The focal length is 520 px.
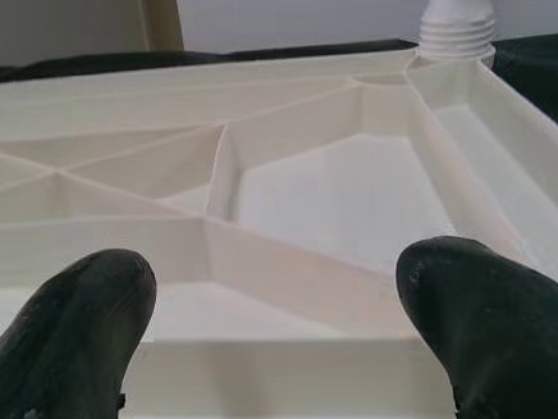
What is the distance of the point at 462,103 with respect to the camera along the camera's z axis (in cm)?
32.7

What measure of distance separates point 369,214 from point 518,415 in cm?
15.7

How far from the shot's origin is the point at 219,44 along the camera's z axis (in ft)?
1.75

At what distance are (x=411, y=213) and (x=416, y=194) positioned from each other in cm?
1.8

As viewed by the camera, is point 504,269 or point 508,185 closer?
point 504,269

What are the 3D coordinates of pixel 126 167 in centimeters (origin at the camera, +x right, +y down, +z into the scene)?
(-7.7, -2.1, 25.4)

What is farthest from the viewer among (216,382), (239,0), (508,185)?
(239,0)

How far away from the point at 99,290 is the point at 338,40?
1.488ft

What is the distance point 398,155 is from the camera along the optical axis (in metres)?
0.27

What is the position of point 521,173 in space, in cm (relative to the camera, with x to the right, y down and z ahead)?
(10.9, -1.6, 24.4)

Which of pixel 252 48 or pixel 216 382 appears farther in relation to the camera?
pixel 252 48

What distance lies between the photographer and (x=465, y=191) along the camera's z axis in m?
0.20

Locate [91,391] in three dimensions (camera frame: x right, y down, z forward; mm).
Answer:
(-26, 25, 69)

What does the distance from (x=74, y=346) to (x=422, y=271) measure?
0.06 m

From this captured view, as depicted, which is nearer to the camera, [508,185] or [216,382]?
[216,382]

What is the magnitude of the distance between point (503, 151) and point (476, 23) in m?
0.14

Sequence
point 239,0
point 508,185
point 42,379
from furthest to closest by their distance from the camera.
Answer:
1. point 239,0
2. point 508,185
3. point 42,379

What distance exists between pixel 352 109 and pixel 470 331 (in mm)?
227

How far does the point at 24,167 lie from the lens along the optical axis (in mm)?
274

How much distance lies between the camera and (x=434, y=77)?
12.56 inches

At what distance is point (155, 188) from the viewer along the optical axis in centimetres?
25.8

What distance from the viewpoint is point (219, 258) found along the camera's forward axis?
7.40 inches

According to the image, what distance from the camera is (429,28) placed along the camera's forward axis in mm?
372
